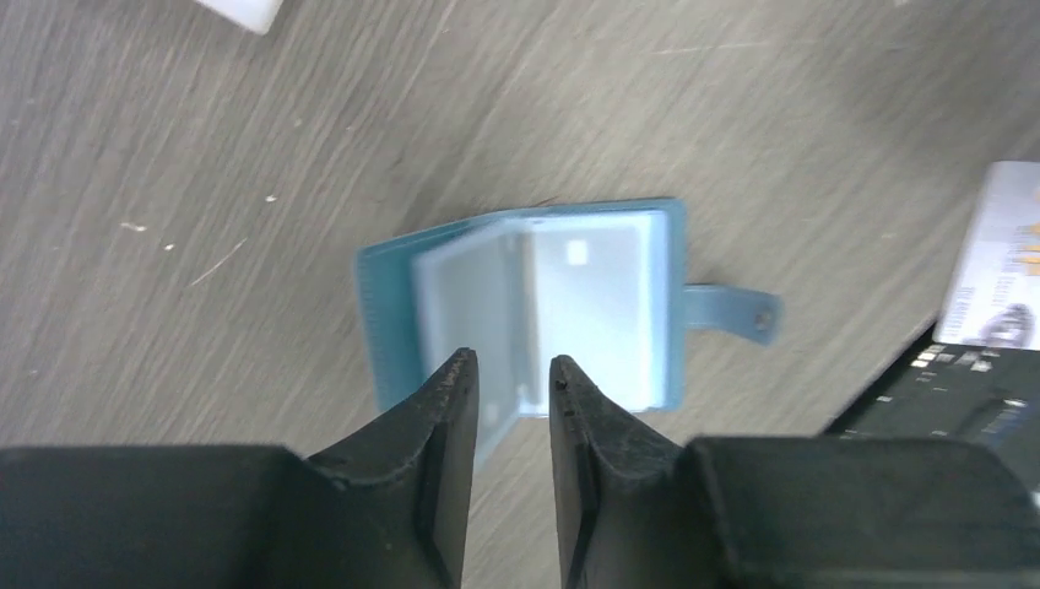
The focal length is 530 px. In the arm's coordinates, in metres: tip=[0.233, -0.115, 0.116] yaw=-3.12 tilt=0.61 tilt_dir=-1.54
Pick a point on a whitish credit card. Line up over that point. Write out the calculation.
Whitish credit card: pixel (991, 309)
Going straight down, the gripper lands at: (515, 285)
Error right in the picture ≈ 0.224 m
Error up in the picture ≈ -0.013 m
Picture right, in the arm's axes = (cos(yaw), sin(yaw)) = (cos(-3.12), sin(-3.12)) = (-1.000, -0.022)
Picture up, in the arm's axes = (-sin(yaw), cos(yaw)) = (0.022, -1.000)
Move = error right × picture right + error up × picture up = 0.224 × (-1.000, -0.022) + (-0.013) × (0.022, -1.000) = (-0.224, 0.008) m
Goal = tip + move = (0.233, -0.115) + (-0.224, 0.008) = (0.009, -0.107) m
Length of the move = √((-0.224)² + 0.008²) = 0.224 m
Lined up before moving (within 0.02 m)? 0.224 ≥ 0.02, so no
